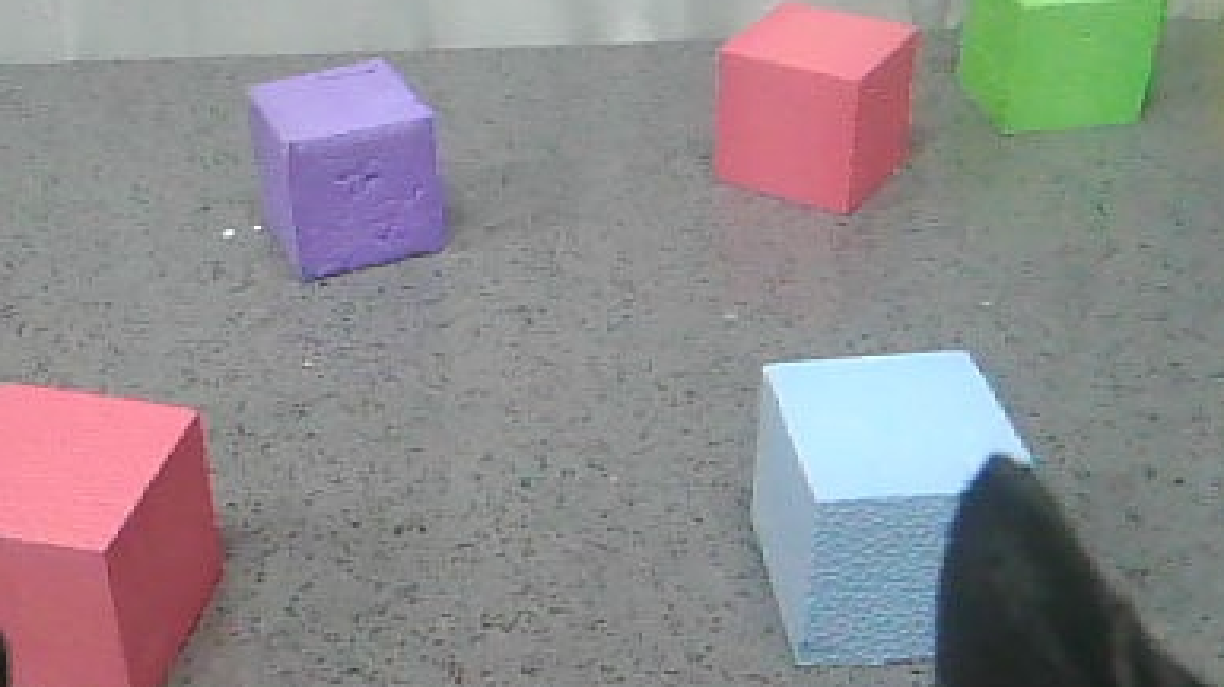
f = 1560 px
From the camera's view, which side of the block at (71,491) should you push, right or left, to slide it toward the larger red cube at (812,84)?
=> left
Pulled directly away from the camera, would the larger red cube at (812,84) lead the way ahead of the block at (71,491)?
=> yes
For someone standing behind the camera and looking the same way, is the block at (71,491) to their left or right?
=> left
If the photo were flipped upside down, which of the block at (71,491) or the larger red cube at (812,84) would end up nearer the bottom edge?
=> the larger red cube
